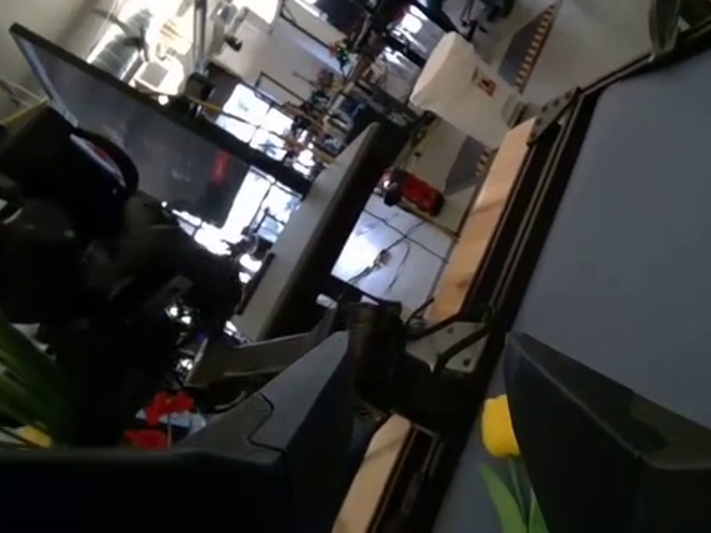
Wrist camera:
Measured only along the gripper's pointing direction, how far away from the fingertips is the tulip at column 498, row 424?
~20.0 centimeters

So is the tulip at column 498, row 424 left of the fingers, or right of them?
right

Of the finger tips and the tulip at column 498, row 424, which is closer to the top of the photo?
the finger tips

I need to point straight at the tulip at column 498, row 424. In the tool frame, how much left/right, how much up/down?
7.2 centimeters right and 18.0 centimeters down

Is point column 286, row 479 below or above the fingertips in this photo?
below

